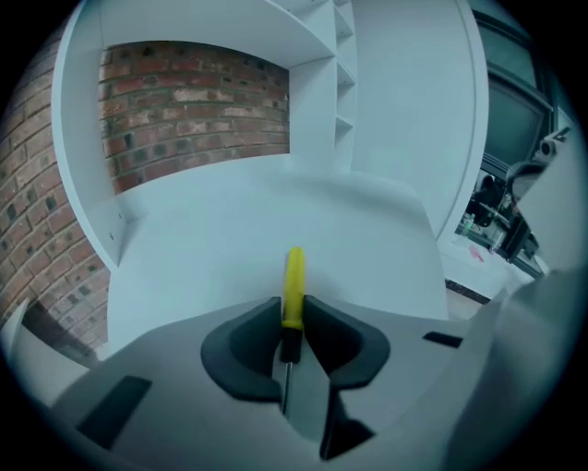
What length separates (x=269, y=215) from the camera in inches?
9.28

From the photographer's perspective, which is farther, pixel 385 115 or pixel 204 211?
pixel 385 115

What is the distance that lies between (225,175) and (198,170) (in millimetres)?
93

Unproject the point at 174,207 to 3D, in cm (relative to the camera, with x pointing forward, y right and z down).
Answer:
(27.5, -29.4, -6.8)

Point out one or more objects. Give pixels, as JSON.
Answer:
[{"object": "screwdriver", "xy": [294, 281]}]

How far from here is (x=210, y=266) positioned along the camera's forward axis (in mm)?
137

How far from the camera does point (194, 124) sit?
1.043ft

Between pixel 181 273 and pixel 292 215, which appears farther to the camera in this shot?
pixel 292 215

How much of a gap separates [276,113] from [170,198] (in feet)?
1.968

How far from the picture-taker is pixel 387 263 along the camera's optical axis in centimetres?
14.2

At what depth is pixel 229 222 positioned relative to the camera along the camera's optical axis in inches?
8.56

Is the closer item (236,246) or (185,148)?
(236,246)

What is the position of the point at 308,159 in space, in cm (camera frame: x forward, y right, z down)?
(57.7, 6.7, -34.3)

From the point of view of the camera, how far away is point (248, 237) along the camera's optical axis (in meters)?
0.182

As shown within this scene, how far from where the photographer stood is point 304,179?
0.466 meters

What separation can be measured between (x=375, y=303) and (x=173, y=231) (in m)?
0.295

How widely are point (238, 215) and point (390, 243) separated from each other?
247 mm

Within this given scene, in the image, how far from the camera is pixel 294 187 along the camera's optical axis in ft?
1.256
